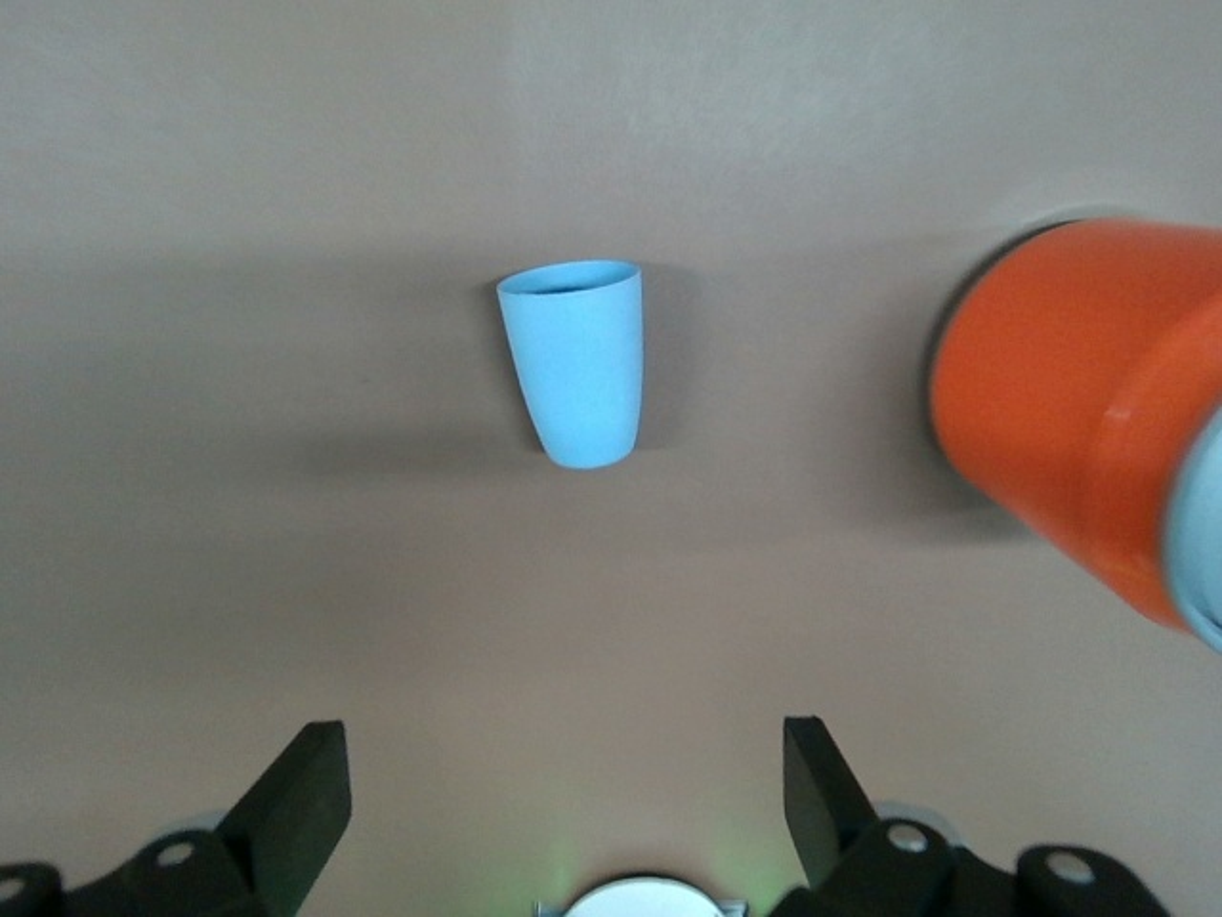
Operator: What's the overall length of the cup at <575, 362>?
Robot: Approximately 0.120 m.
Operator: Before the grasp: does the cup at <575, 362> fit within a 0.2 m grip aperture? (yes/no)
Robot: yes
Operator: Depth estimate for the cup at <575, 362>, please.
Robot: Around 0.387 m.
